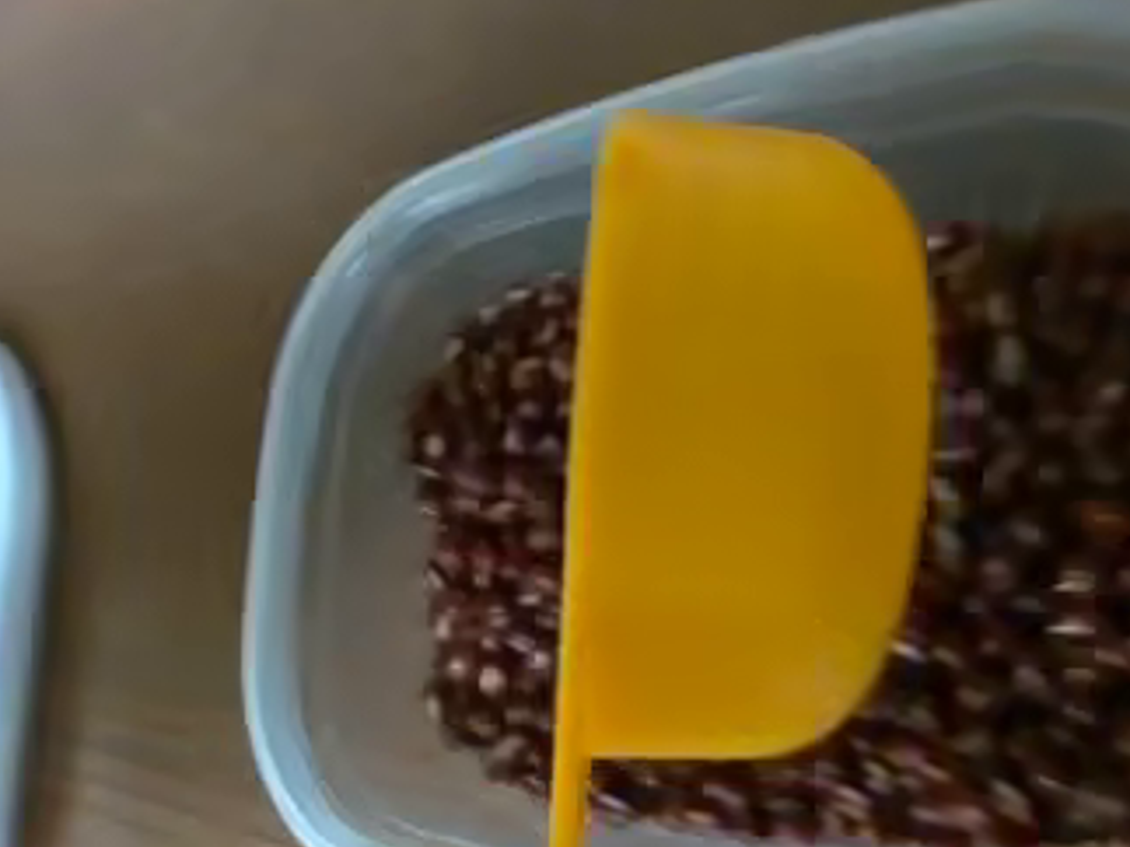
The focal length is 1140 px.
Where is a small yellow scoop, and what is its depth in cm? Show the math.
Position in the image: (750, 435)
Opposite edges: (568, 547), (907, 567)
Size in pixels = √((907 − 568)² + (567 − 547)²) = 340 px
Real size ≈ 3.0 cm
Depth = focal length × real size ÷ size in pixels = 1140 × 3.0 ÷ 340 = 10.1 cm
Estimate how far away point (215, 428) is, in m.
0.335
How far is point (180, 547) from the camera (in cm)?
33.6
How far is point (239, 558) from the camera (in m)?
0.319
